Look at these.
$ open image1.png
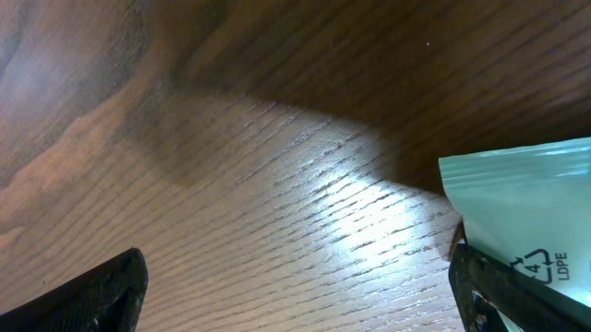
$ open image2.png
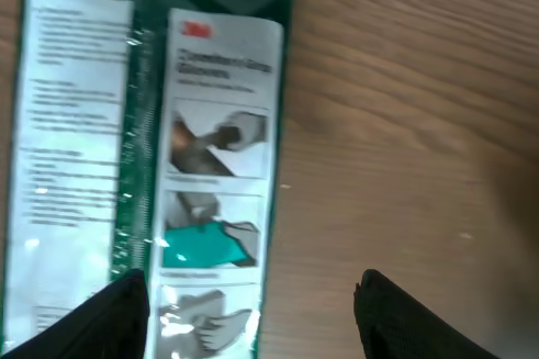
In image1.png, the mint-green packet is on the right.
